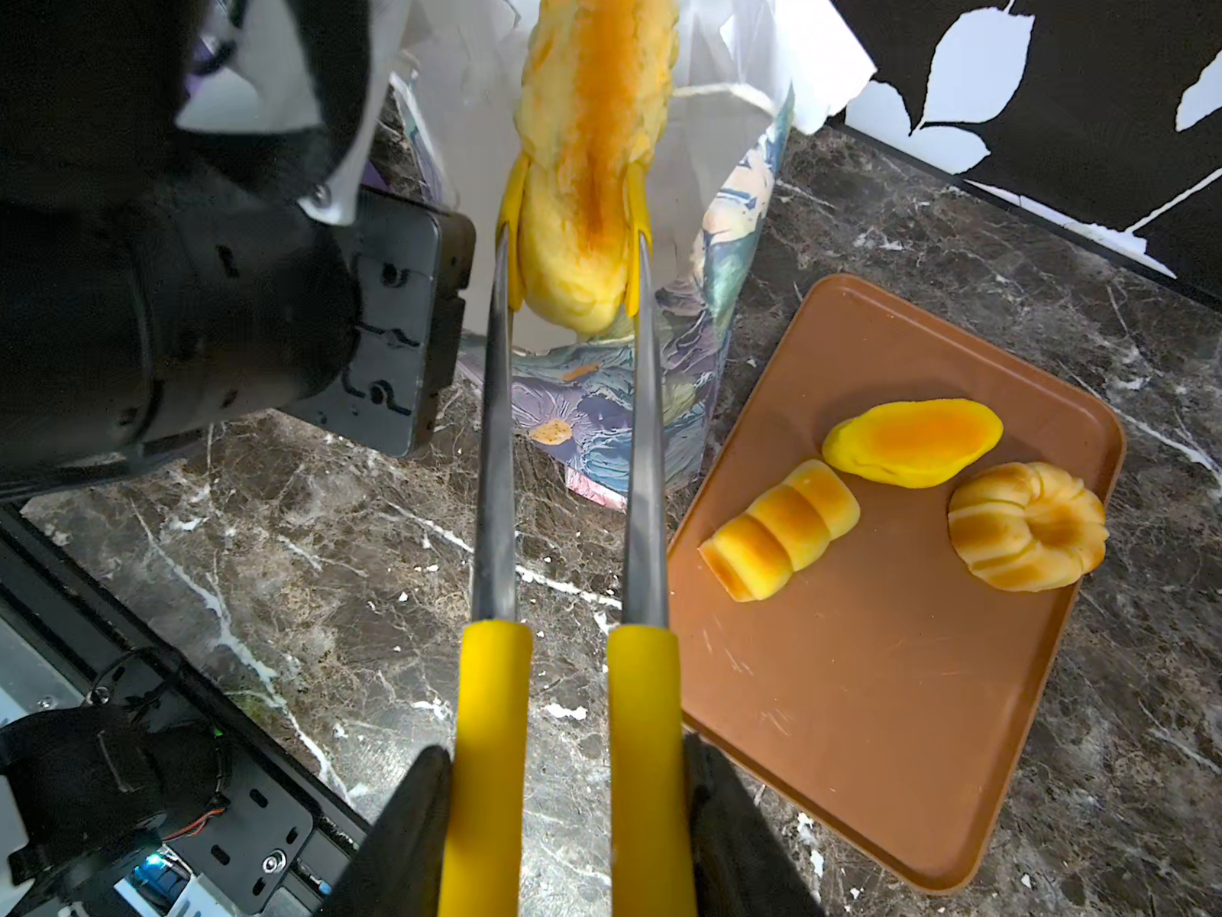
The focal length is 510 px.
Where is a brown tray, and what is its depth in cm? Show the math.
Pixel: (868, 685)
Endpoints: (780, 791), (1004, 352)
Span in the image = √((1004 − 780)² + (791 − 352)²) = 493 px
Real span ≈ 38.0 cm
Depth = focal length × real span / span in the image = 510 × 38.0 / 493 = 39.3 cm
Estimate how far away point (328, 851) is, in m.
0.364
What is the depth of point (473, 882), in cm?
7.2
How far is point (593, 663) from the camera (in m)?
0.391
